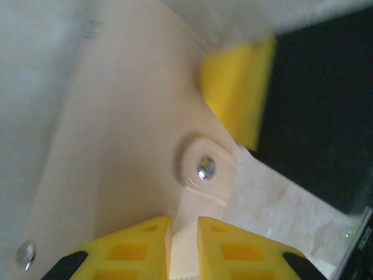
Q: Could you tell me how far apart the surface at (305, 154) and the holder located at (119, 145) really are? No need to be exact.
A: 68mm
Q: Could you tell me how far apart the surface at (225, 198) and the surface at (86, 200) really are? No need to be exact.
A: 81mm
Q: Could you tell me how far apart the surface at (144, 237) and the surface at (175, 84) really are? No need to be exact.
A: 69mm
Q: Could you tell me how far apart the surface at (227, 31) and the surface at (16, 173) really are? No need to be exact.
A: 118mm
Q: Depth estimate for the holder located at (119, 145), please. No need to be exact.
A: 97mm
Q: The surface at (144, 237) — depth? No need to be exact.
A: 72mm
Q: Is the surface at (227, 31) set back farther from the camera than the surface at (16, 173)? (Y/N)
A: Y
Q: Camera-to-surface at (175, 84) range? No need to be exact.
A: 112mm
